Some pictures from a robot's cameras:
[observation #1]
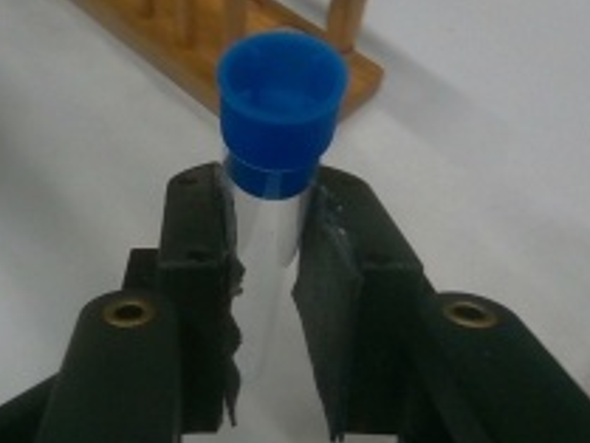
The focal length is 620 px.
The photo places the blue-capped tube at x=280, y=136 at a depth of 74 millimetres.
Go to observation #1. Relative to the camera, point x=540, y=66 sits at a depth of 323 millimetres.
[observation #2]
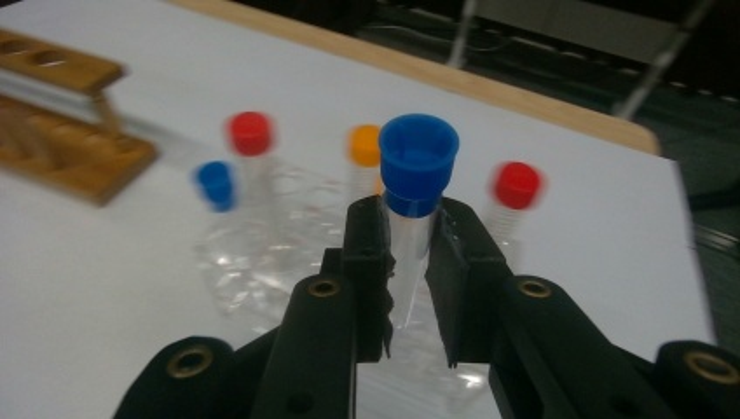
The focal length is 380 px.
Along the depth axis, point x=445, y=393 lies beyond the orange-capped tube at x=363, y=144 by 43 millimetres.
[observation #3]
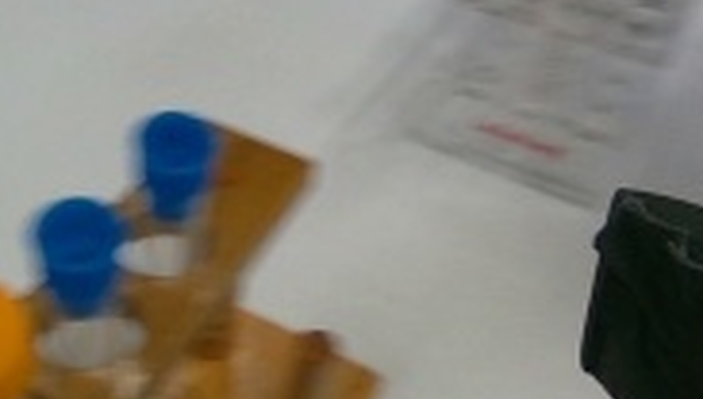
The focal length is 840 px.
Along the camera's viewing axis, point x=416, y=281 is 311 millimetres out.
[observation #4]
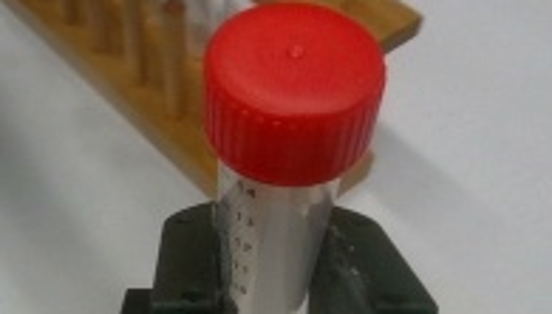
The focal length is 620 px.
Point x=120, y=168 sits 279 millimetres from the camera.
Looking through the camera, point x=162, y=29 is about 251 millimetres away.
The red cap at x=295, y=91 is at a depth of 57 millimetres.
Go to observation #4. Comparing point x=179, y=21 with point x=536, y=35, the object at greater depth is point x=536, y=35.
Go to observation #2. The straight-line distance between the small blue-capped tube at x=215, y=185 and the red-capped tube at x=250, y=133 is 27 millimetres.
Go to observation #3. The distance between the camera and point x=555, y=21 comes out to 321 millimetres.
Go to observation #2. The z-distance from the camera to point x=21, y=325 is 223 millimetres.
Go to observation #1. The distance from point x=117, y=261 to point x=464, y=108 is 176 millimetres.
